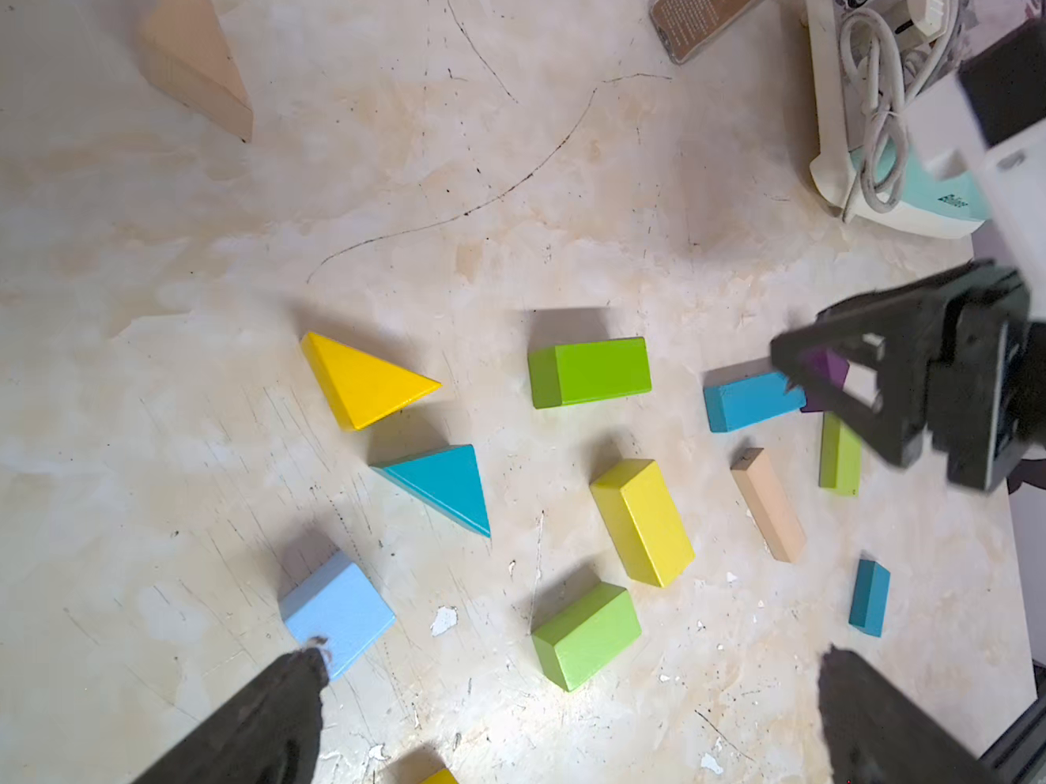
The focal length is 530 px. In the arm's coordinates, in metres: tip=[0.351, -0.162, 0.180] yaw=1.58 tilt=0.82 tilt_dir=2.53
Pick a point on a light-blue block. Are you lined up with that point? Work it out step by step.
Light-blue block: pixel (441, 477)
Spot straight below the gripper: (361, 564)
Error right in the image ≈ 0.024 m
Error up in the image ≈ 0.035 m
Image right, in the arm's axes = (cos(yaw), sin(yaw)) = (cos(1.58), sin(1.58)) = (-0.009, 1.000)
Image up, in the arm's axes = (-sin(yaw), cos(yaw)) = (-1.000, -0.009)
Move = error right · image right + error up · image up = 0.024 · (-0.009, 1.000) + 0.035 · (-1.000, -0.009) = (-0.035, 0.024) m
New position = tip + move = (0.351, -0.162) + (-0.035, 0.024) = (0.316, -0.138) m
Length of the move = √((-0.035)² + 0.024²) = 0.042 m
Lined up (within 0.02 m)? 0.042 ≥ 0.02, so no
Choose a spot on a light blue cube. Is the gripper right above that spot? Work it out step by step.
Light blue cube: pixel (868, 603)
Spot straight below the gripper: (361, 564)
Error right in the image ≈ 0.383 m
Error up in the image ≈ -0.057 m
Image right, in the arm's axes = (cos(yaw), sin(yaw)) = (cos(1.58), sin(1.58)) = (-0.009, 1.000)
Image up, in the arm's axes = (-sin(yaw), cos(yaw)) = (-1.000, -0.009)
Move = error right · image right + error up · image up = 0.383 · (-0.009, 1.000) + (-0.057) · (-1.000, -0.009) = (0.054, 0.384) m
New position = tip + move = (0.351, -0.162) + (0.054, 0.384) = (0.405, 0.222) m
Length of the move = √(0.054² + 0.384²) = 0.388 m
Lined up (within 0.02 m)? 0.388 ≥ 0.02, so no
